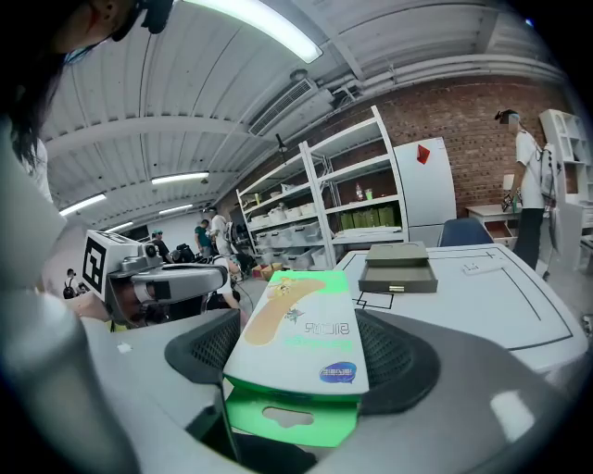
Tell me how far into the scene the point at <341, 149> sits, measured from the camera.
Answer: ~6.1 feet.
Estimate the camera's range to the container @ <398, 267>.
Answer: ~1.5 feet.
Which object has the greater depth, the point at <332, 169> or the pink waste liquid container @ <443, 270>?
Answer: Pink waste liquid container not found.
